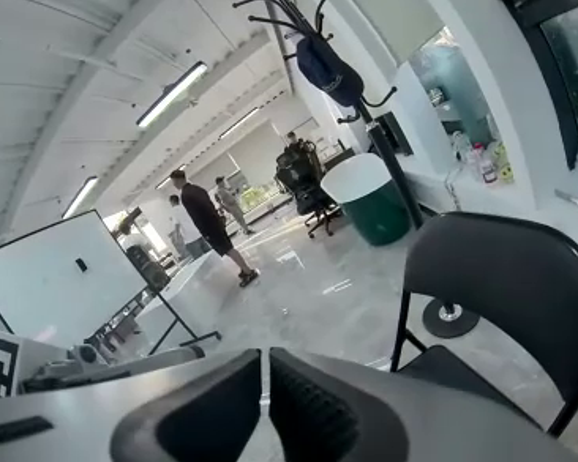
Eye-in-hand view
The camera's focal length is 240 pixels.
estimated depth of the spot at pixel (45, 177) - 2.41 m.
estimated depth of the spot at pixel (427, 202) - 1.93 m.
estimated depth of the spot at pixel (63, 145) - 2.25 m.
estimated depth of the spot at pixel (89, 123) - 2.32 m.
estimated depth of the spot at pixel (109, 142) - 3.05 m.
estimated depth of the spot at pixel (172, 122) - 3.51 m.
